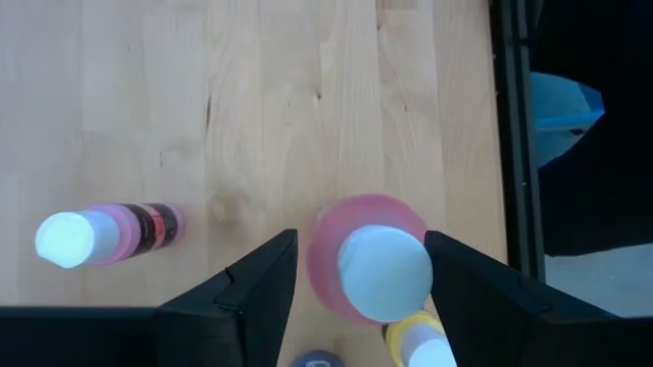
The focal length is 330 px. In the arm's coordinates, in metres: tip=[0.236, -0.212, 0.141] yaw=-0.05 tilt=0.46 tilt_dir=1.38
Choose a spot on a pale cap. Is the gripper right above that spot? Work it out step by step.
Pale cap: at (372, 259)
Where the gripper would land: (360, 244)
Offset right in the picture: about 0.002 m
Offset up in the picture: about -0.004 m
Picture right, in the arm's axes = (cos(yaw), sin(yaw)) = (cos(-0.05), sin(-0.05)) = (0.999, -0.050)
Picture up, in the arm's axes = (-sin(yaw), cos(yaw)) = (0.050, 0.999)
Move = offset right * picture right + offset up * picture up = 0.002 * (0.999, -0.050) + (-0.004) * (0.050, 0.999) = (0.002, -0.004) m
Goal = tip + move = (0.236, -0.212) + (0.002, -0.004) = (0.238, -0.216) m
Distance to move = sqrt(0.002^2 + (-0.004)^2) = 0.004 m
Lined up (within 0.02 m)? 0.004 < 0.02, so yes
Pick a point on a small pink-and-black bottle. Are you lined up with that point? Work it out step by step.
Small pink-and-black bottle: at (107, 229)
Where the gripper would land: (360, 244)
Offset right in the picture: about -0.119 m
Offset up in the picture: about 0.003 m
Picture right, in the arm's axes = (cos(yaw), sin(yaw)) = (cos(-0.05), sin(-0.05)) = (0.999, -0.050)
Picture up, in the arm's axes = (-sin(yaw), cos(yaw)) = (0.050, 0.999)
Move = offset right * picture right + offset up * picture up = -0.119 * (0.999, -0.050) + 0.003 * (0.050, 0.999) = (-0.119, 0.009) m
Goal = tip + move = (0.236, -0.212) + (-0.119, 0.009) = (0.117, -0.203) m
Distance to move = sqrt((-0.119)^2 + 0.009^2) = 0.119 m
Lined up (within 0.02 m)? 0.119 >= 0.02, so no
